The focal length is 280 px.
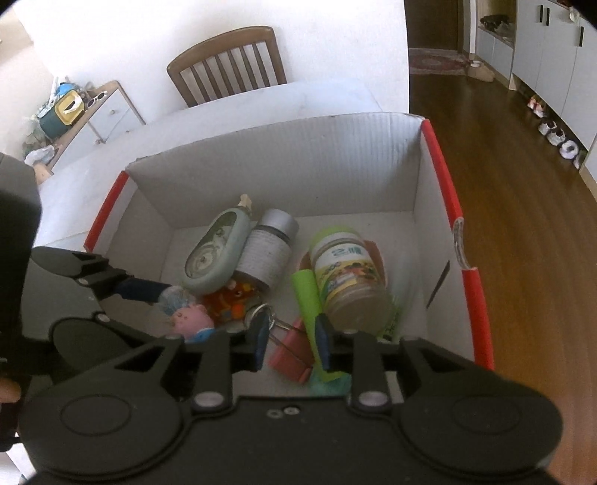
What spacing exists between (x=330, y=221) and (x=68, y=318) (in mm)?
232

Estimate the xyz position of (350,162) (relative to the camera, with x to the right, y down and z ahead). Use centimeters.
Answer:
(4.7, -7.6, 21.5)

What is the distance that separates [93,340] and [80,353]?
12 millimetres

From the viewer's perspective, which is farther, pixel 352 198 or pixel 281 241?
pixel 352 198

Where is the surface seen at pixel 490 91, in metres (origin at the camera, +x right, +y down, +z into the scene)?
(1.550, -1.285, 1.469)

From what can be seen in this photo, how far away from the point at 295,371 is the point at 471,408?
158 millimetres

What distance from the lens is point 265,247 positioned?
0.730 ft

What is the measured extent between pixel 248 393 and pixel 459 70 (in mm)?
2634

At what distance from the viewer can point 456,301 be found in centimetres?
12.4

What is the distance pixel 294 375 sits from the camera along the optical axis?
0.628 feet

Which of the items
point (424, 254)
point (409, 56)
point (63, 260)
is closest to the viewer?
point (63, 260)

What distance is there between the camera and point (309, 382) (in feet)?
0.602

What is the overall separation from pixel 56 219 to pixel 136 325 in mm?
473

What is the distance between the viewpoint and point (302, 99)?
40.6 cm

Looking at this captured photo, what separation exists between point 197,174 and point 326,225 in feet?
0.434

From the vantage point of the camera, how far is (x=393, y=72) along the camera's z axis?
0.944 m

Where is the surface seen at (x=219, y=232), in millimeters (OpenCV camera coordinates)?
(-62, -20, 231)

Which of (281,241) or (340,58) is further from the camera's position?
(340,58)

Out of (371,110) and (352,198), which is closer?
(352,198)

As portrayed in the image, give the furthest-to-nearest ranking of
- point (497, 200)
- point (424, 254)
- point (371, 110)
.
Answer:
point (497, 200), point (371, 110), point (424, 254)

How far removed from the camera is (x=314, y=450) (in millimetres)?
42

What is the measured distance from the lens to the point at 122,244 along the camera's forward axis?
228 mm

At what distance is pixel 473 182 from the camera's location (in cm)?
112.9
